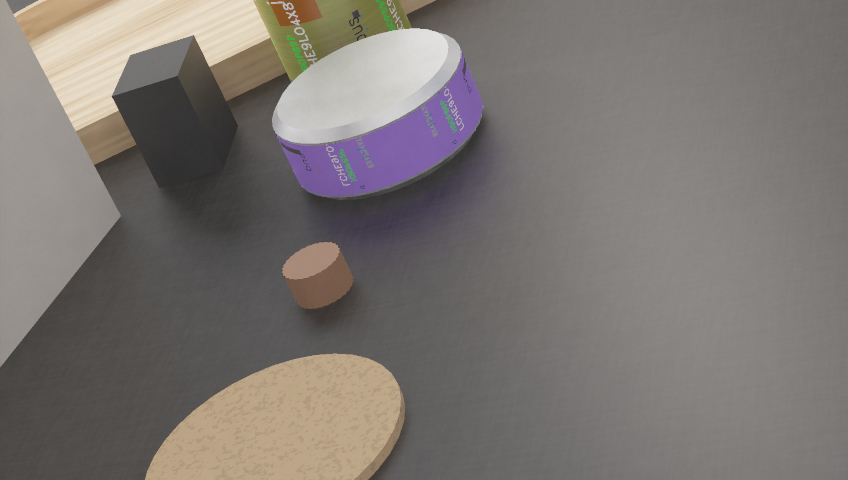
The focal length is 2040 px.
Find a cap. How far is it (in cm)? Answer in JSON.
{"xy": [317, 275], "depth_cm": 77.1}
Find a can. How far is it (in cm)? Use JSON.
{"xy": [378, 114], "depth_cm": 81.6}
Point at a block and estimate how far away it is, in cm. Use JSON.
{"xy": [175, 111], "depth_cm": 89.7}
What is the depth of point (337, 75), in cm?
86.1
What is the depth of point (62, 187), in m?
0.88
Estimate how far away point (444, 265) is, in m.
0.77
